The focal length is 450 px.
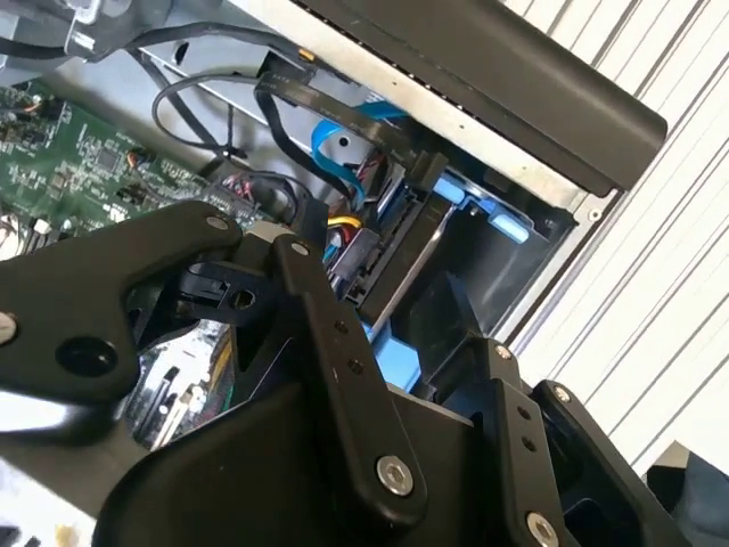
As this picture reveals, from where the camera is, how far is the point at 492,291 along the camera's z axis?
22.3 cm

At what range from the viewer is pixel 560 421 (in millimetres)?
107

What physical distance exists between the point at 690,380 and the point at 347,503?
17.56 inches

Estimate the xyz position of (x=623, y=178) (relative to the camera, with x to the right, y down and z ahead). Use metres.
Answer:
(0.096, -0.035, 0.165)

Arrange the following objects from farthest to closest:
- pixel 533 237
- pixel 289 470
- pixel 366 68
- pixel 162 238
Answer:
pixel 533 237, pixel 366 68, pixel 162 238, pixel 289 470

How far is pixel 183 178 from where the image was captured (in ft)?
1.030

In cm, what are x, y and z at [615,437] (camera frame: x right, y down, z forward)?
(23.2, 15.1, 41.0)

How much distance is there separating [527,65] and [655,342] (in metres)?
0.324

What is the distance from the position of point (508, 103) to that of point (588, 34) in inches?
8.41

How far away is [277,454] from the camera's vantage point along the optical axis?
67 mm

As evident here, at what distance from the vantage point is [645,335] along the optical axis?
0.379m

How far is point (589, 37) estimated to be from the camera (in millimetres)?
311

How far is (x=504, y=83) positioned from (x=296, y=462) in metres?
0.142

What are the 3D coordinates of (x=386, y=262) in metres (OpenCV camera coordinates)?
(0.010, -0.004, 0.195)

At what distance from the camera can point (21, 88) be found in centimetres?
29.5

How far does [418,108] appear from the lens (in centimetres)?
15.9

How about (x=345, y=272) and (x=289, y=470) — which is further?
(x=345, y=272)

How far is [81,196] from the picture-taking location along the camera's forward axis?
318 millimetres

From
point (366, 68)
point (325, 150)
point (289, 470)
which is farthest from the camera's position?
point (325, 150)

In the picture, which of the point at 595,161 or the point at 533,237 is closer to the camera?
the point at 595,161

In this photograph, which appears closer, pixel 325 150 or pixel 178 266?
pixel 178 266

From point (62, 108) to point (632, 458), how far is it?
55.0 cm

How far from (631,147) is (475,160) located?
5.6 cm
